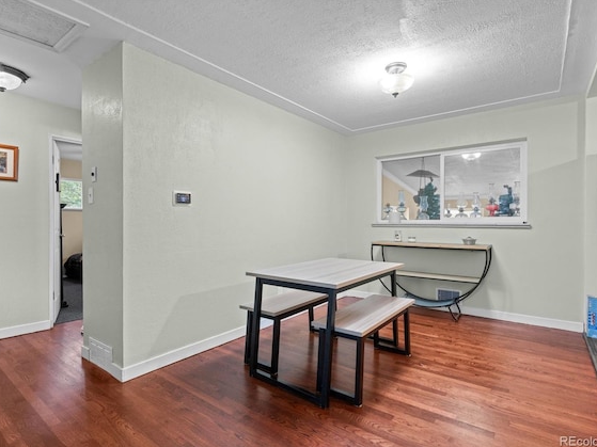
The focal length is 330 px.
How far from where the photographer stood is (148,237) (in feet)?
7.98

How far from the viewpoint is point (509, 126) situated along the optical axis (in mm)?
3739

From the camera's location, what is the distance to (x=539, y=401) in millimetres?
2086

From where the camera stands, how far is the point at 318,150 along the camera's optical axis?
4365 mm

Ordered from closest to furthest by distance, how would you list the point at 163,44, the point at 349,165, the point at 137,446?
the point at 137,446 < the point at 163,44 < the point at 349,165

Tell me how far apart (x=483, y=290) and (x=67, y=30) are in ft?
14.8

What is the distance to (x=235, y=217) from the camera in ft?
10.4

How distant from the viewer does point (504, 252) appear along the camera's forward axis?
3782 millimetres

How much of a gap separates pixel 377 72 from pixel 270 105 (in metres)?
1.22

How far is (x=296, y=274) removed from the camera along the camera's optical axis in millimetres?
2333

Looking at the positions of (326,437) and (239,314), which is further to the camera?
(239,314)

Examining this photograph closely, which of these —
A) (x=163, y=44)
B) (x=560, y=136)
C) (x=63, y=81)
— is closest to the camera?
(x=163, y=44)

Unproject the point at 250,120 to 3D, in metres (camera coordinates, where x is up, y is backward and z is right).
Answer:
(1.04, -3.32, -0.48)

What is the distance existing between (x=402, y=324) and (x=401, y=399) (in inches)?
58.0

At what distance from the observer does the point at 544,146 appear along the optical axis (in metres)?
3.56

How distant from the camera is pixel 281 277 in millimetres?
2215

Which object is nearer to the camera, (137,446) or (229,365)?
(137,446)

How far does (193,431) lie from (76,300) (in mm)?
3682

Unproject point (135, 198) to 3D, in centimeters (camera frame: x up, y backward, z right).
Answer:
(18, -234, -117)

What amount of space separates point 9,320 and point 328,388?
314cm

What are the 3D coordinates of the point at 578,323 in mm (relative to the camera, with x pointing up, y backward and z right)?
(-995, -3407, 2768)

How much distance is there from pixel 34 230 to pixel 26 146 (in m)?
0.84

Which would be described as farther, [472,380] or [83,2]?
[472,380]
